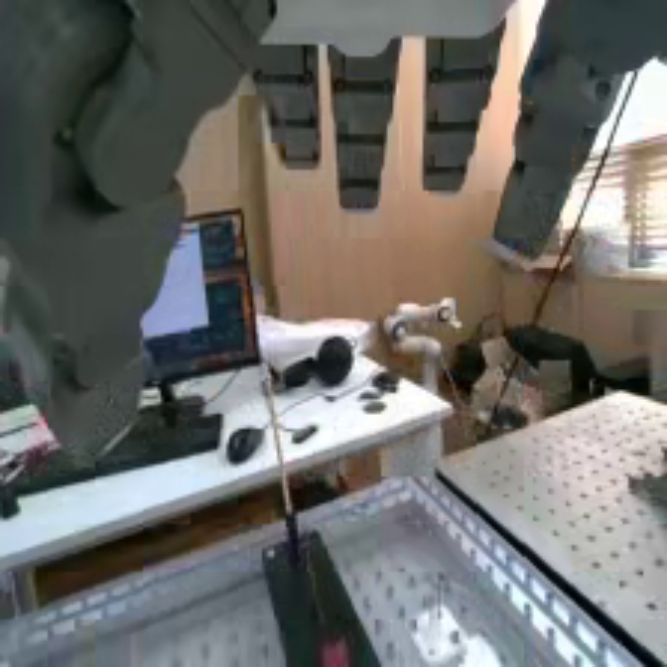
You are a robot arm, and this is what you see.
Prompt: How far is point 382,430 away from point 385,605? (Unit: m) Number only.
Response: 0.502

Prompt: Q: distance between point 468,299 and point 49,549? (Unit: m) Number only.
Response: 3.014

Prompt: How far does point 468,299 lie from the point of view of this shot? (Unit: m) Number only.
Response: 3.231

